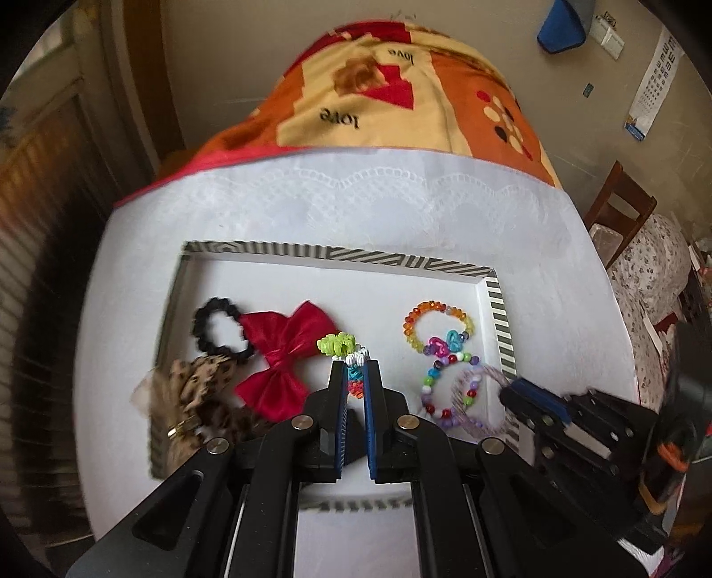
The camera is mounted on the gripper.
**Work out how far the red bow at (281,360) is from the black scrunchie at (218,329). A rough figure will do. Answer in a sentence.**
The black scrunchie at (218,329) lies at a distance from the red bow at (281,360) of about 8 cm.

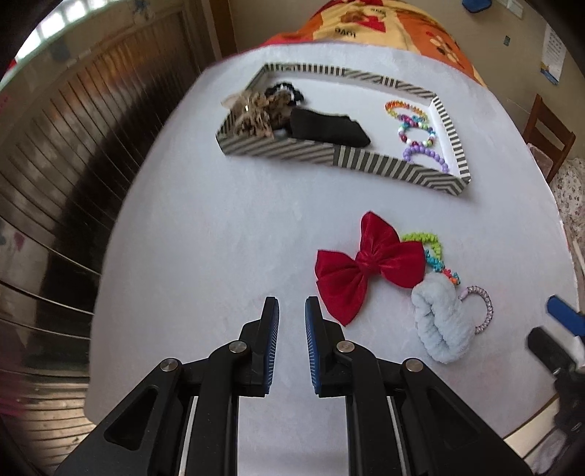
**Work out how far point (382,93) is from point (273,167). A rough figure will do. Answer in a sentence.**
Point (273,167) lies at a distance from point (382,93) of about 28 cm.

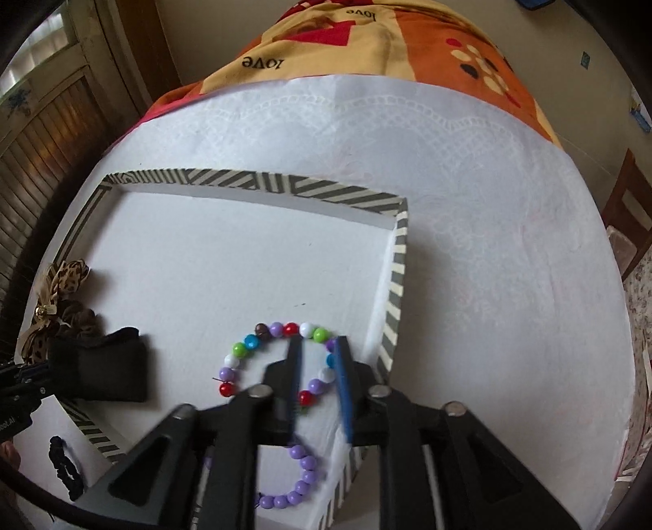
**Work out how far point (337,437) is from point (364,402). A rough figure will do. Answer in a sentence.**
Point (364,402) lies at a distance from point (337,437) of about 7 cm.

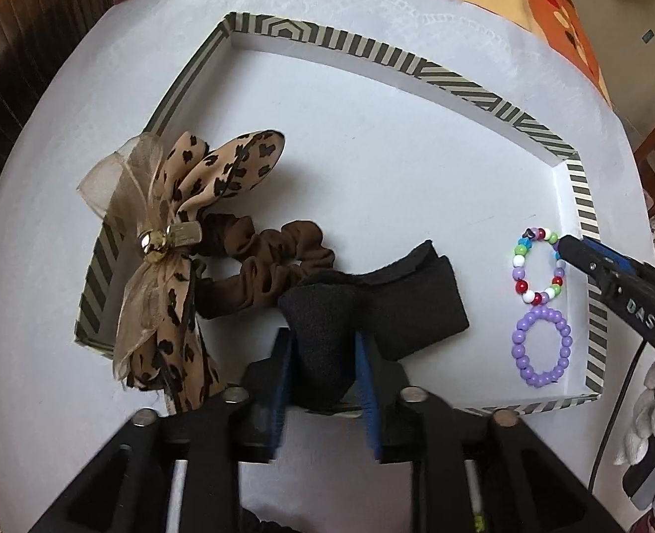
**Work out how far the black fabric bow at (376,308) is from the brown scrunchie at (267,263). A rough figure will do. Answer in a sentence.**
The brown scrunchie at (267,263) lies at a distance from the black fabric bow at (376,308) of about 5 cm.

